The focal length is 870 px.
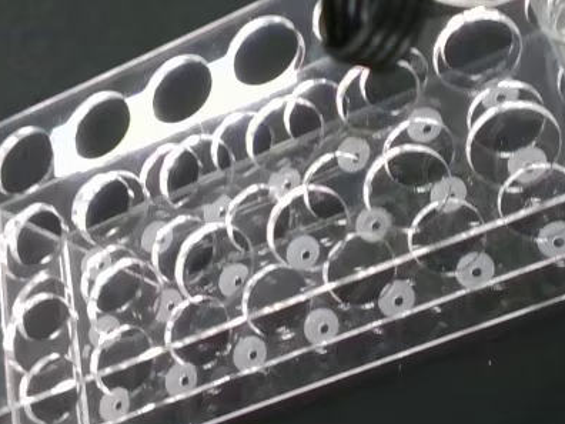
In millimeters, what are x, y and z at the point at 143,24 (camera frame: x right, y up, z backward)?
(-52, 70, -330)

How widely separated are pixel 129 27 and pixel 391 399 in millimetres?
175

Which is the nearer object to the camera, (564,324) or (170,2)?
(564,324)

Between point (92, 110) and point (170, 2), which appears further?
point (170, 2)

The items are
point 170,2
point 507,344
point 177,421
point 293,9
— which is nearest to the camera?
point 293,9

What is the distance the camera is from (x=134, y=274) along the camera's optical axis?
0.275 meters

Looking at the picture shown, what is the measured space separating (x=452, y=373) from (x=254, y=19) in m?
0.109

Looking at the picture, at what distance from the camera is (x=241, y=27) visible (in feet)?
0.707

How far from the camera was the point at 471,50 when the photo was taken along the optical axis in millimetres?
263

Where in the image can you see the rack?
(298, 277)

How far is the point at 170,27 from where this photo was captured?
12.77 inches

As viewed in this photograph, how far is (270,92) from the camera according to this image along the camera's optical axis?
231 mm

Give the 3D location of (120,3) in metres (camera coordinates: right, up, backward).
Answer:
(-0.062, 0.080, -0.339)

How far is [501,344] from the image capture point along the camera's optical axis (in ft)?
0.773

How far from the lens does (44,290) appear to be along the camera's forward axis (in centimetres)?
26.6

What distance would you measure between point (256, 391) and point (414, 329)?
0.169 feet

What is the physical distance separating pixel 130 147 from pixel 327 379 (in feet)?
0.284

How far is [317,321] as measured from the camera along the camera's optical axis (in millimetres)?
252
